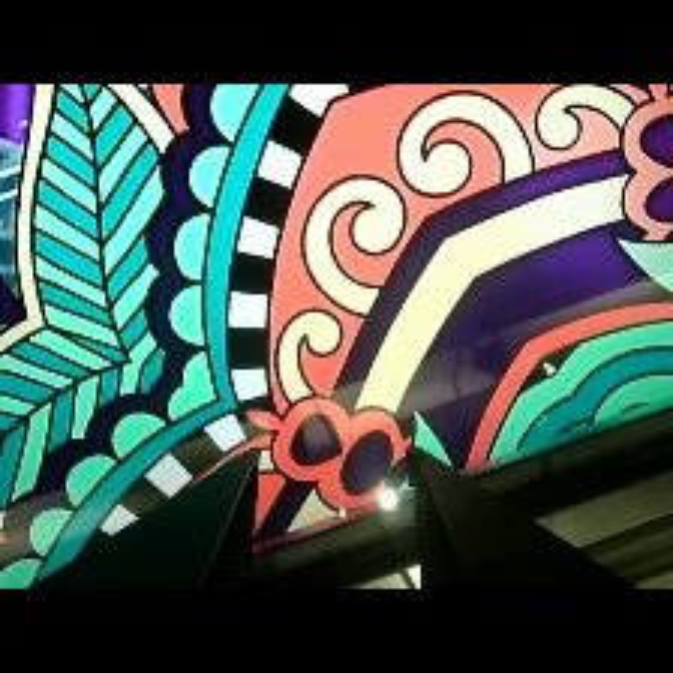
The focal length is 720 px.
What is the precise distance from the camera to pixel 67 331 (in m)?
0.324

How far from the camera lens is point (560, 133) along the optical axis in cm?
32.4

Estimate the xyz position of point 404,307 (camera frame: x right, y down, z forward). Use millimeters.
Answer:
(42, -19, 337)

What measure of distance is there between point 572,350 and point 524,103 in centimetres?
11.8

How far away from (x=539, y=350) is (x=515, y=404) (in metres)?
0.029

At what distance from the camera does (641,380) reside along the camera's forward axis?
35.6cm

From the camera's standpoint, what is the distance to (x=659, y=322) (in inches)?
13.80

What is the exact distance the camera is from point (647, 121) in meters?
0.327

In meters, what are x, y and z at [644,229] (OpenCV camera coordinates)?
(0.155, -0.056, 0.339)

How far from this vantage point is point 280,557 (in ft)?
1.170

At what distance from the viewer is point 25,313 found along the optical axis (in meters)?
0.320

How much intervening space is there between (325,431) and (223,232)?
0.105 m

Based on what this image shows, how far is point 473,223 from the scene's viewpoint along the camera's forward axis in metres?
0.331

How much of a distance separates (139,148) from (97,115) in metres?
0.021

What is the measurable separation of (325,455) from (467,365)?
0.264 feet

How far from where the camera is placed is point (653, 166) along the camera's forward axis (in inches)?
13.07

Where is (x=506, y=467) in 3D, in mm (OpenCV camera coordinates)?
(94, 58, 354)

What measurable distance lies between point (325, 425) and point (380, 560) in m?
0.077
